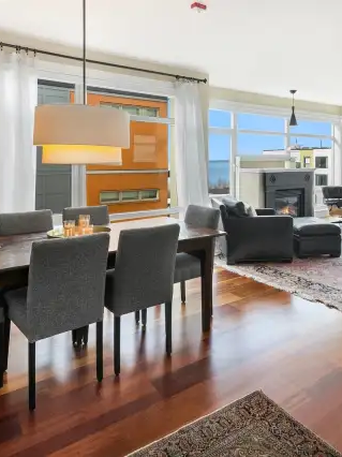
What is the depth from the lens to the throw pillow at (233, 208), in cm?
504.3
